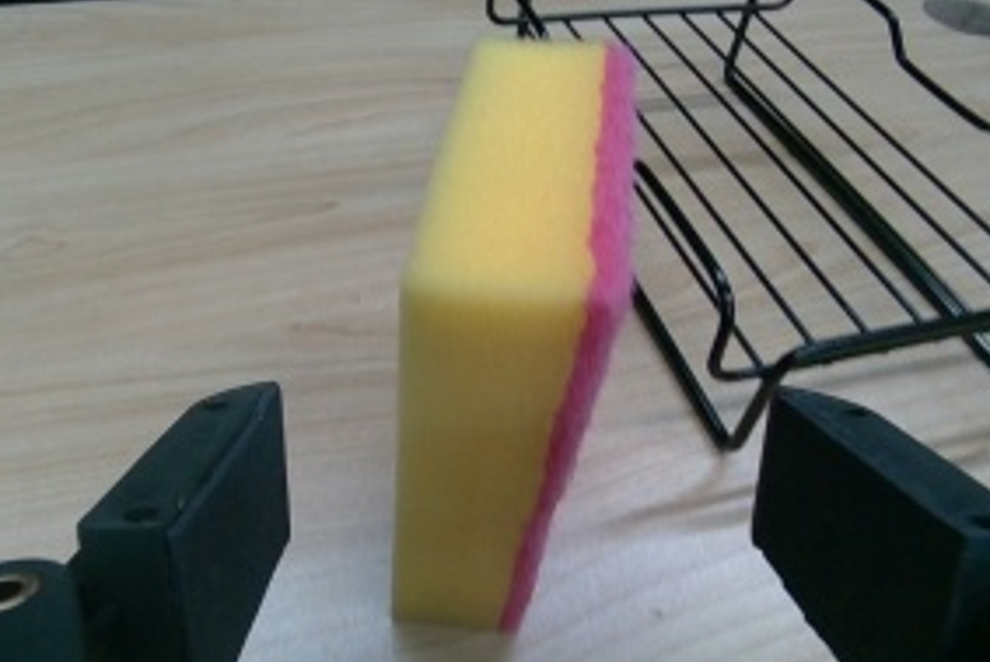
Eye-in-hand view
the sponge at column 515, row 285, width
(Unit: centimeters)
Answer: In reality, the sponge at column 515, row 285 is 3.0 centimeters wide.
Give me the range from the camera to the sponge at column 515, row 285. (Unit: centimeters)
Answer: The camera sees the sponge at column 515, row 285 at a depth of 10.1 centimeters.
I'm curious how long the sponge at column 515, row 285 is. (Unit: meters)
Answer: The real-world length of the sponge at column 515, row 285 comes to approximately 0.124 meters.
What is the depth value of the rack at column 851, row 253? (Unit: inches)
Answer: In this image, the depth of the rack at column 851, row 253 is roughly 10.9 inches.
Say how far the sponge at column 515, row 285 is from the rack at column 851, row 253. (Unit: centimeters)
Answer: Measured point to point, the sponge at column 515, row 285 and the rack at column 851, row 253 are 22.7 centimeters apart.
